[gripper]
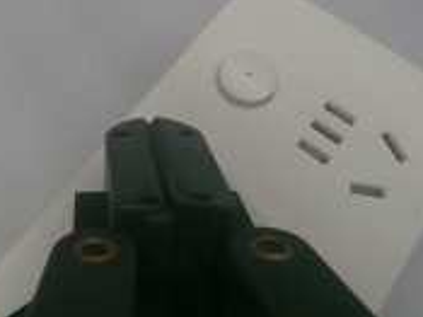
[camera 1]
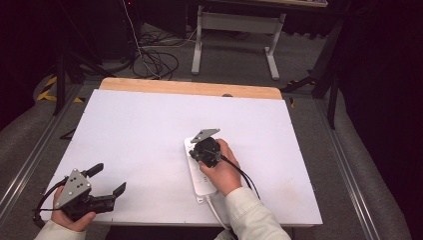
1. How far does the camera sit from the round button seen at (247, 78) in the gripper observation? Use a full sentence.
The round button seen at (247, 78) in the gripper observation appears at a camera distance of 131 mm.
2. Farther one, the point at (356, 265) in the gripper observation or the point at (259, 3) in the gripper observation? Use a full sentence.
Of the two, the point at (356, 265) in the gripper observation and the point at (259, 3) in the gripper observation, the farther is the point at (259, 3) in the gripper observation.
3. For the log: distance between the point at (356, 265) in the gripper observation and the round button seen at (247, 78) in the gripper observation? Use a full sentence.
The point at (356, 265) in the gripper observation and the round button seen at (247, 78) in the gripper observation are 48 mm apart.
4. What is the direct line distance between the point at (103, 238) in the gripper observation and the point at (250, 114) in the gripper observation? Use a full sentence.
The distance separating the point at (103, 238) in the gripper observation and the point at (250, 114) in the gripper observation is roughly 68 mm.
